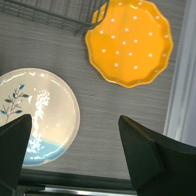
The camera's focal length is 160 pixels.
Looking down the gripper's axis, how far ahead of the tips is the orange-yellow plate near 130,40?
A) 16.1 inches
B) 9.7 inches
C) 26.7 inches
B) 9.7 inches
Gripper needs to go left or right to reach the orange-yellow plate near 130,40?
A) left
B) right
B) right
